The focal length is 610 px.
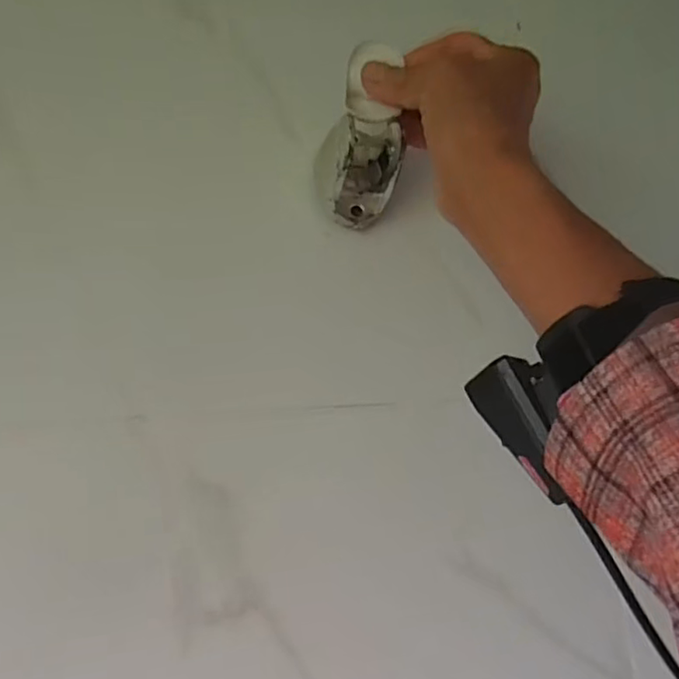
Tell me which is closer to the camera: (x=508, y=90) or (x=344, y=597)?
(x=508, y=90)

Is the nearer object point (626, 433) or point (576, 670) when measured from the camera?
point (626, 433)

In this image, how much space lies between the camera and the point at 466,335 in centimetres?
39.6

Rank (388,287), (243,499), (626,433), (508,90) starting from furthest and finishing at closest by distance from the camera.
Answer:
1. (388,287)
2. (243,499)
3. (508,90)
4. (626,433)

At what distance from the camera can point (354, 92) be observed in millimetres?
367

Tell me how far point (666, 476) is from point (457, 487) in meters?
0.20

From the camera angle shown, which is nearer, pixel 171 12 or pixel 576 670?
pixel 576 670

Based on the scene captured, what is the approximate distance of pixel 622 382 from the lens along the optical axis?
20.8cm

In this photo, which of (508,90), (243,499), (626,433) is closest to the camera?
(626,433)

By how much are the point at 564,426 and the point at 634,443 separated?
0.03 metres

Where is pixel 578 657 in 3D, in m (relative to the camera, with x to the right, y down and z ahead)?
(0.136, 0.181, 0.349)

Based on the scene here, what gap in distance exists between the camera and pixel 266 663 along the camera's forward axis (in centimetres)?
32.8

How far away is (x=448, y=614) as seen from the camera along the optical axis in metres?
0.36

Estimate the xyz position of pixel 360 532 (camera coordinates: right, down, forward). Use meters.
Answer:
(0.012, 0.115, 0.364)

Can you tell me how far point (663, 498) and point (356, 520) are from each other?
20.8 cm

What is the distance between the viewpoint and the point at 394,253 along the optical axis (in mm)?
403

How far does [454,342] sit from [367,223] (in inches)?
3.78

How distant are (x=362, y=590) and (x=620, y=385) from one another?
0.21 metres

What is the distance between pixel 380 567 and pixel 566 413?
0.18m

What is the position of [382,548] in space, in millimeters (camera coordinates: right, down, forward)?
(26, 124, 365)

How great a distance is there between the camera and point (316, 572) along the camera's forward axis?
350 millimetres

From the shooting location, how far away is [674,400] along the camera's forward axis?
0.20m

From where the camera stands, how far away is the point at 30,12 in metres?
0.42
